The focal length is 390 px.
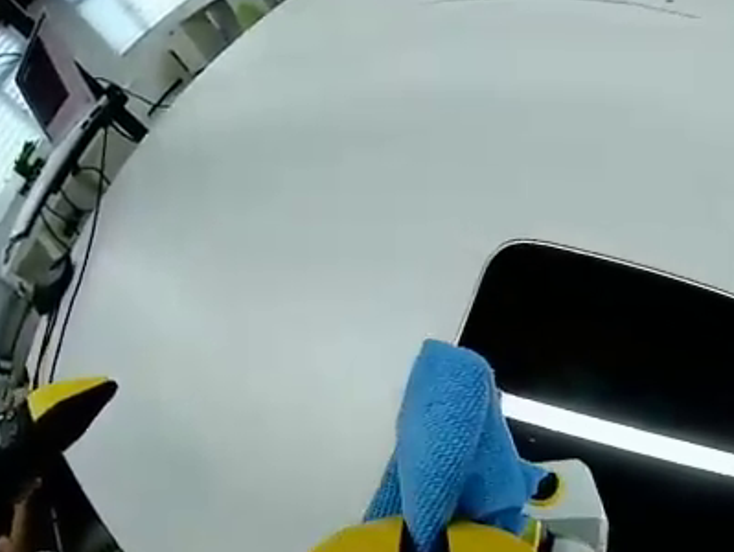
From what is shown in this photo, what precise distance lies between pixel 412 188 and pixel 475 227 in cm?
4.8

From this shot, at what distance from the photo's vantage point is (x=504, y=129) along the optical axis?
21.0cm

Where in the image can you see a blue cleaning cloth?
(447, 431)

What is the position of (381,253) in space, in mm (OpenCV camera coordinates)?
(7, -12, 196)

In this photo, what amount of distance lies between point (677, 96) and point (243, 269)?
0.31 m

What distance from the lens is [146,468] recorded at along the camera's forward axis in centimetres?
19.6

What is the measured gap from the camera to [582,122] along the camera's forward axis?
0.626 feet

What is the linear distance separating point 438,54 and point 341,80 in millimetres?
92

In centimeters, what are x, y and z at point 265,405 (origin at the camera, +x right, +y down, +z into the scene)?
(-5.1, 6.2, 17.9)

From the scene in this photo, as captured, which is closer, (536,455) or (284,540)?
(536,455)

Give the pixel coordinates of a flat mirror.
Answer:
[712, 451]

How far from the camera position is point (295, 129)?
309 mm

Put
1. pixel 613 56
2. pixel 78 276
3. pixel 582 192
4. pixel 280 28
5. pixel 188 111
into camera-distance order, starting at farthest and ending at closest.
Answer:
pixel 280 28 → pixel 188 111 → pixel 78 276 → pixel 613 56 → pixel 582 192

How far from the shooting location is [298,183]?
0.26 meters

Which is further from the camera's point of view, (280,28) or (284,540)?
(280,28)

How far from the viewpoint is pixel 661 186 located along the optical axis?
149 millimetres

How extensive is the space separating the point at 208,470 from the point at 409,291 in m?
0.14

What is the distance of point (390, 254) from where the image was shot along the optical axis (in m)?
0.19

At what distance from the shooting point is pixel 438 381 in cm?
10.8
